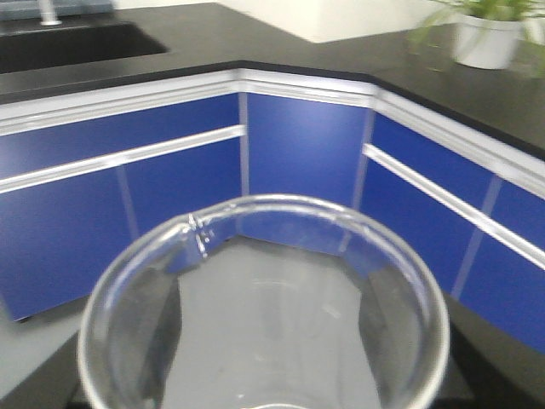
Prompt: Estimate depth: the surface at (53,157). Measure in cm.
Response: Its depth is about 104.7 centimeters.

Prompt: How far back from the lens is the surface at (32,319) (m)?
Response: Estimated at 1.360 meters.

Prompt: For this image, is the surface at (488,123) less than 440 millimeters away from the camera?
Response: no

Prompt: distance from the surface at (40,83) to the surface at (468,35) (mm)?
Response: Around 1080 millimeters, point to point.

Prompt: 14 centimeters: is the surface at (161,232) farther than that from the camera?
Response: no

